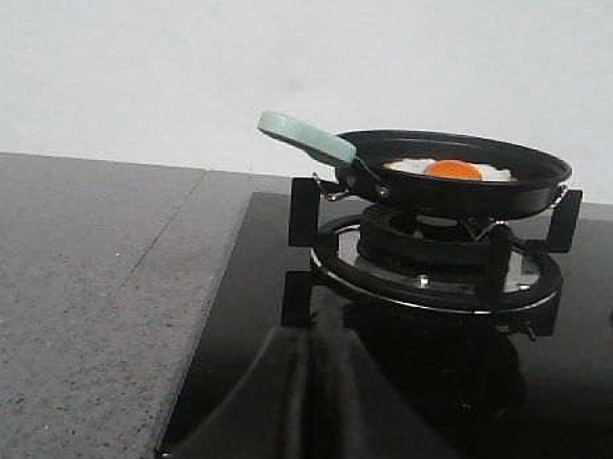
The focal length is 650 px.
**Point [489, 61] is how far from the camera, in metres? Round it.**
Approximately 0.69 m.

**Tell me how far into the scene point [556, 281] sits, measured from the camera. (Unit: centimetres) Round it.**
Around 45 cm.

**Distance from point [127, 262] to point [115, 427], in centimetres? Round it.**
Best guess: 19 cm.

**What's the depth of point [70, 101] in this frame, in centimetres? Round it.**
Maybe 72 cm.

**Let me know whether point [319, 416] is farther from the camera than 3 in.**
yep

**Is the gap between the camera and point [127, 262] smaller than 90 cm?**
yep

